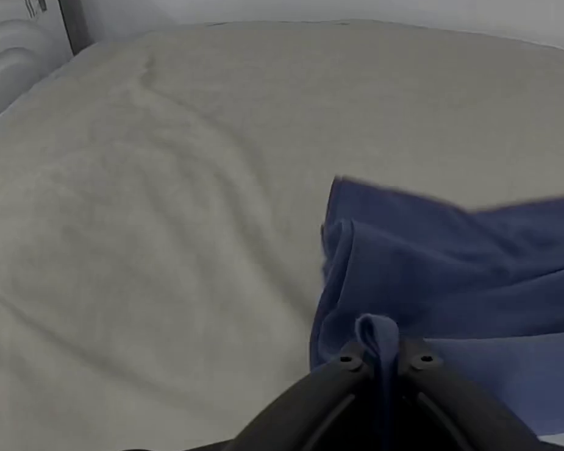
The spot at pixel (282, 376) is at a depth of 19.6cm.
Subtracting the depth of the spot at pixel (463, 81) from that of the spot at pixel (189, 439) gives -23.9cm.
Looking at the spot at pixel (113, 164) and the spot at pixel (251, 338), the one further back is the spot at pixel (113, 164).
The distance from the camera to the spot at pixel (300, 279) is 23.8cm.
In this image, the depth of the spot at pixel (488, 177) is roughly 27.4cm.
